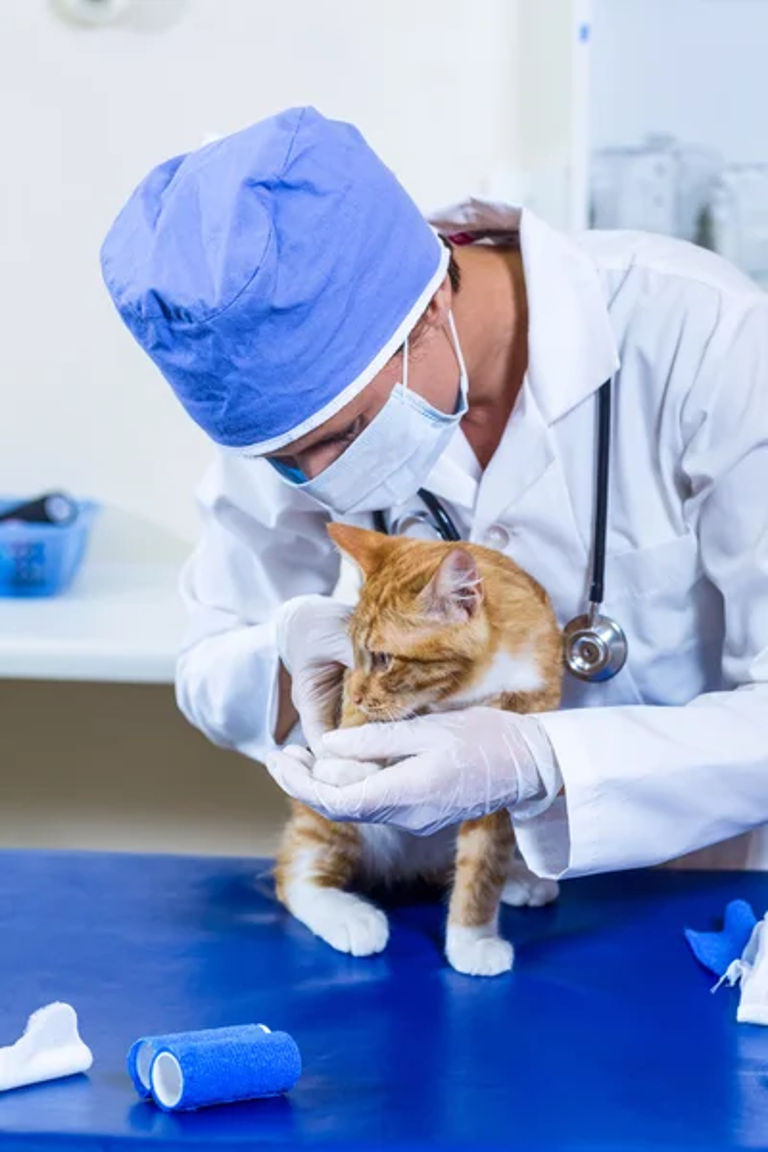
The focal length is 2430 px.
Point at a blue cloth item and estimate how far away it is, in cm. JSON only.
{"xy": [271, 277], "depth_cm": 149.4}
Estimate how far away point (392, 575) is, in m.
1.611
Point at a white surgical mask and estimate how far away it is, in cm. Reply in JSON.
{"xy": [386, 450], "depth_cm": 160.2}
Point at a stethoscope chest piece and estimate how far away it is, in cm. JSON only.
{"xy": [594, 648], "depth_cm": 164.2}
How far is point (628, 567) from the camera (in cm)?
168.6
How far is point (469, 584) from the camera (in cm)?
156.7
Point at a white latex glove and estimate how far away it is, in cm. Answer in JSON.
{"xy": [429, 770], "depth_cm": 152.1}
